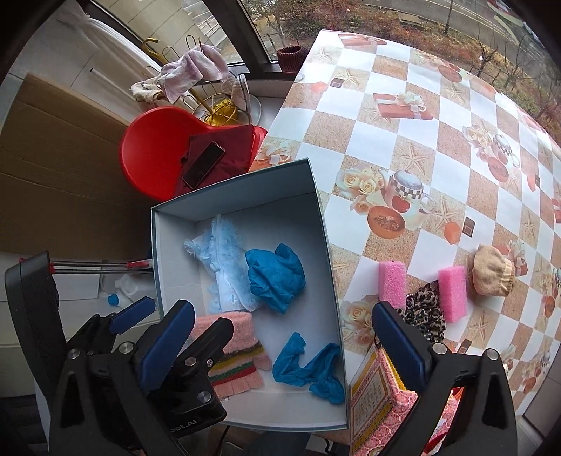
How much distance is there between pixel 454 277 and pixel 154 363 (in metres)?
0.293

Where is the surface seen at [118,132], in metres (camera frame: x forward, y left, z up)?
(0.513, 0.563, 0.370)

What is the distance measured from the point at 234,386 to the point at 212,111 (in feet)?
3.434

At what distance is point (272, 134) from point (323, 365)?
0.342 meters

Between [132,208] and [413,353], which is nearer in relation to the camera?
[413,353]

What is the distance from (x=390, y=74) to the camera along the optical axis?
265mm

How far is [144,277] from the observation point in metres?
0.928

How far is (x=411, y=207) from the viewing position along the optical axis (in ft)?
0.827

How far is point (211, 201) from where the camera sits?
25.8cm

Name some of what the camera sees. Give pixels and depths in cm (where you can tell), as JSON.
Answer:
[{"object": "leopard-print scrunchie", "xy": [424, 315], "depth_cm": 20.5}, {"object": "beige cloth", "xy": [493, 270]}, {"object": "checked tablecloth", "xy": [403, 133], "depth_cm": 25.9}]

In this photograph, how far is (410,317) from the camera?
0.680ft

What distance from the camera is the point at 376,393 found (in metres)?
0.150

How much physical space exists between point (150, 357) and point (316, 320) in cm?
23.5

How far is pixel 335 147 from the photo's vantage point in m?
0.287

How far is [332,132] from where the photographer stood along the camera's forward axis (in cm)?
28.9

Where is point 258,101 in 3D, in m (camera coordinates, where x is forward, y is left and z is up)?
(0.937, 0.125, 0.705)

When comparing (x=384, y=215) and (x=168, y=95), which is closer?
(x=384, y=215)

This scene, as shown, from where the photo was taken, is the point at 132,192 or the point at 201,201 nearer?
the point at 201,201
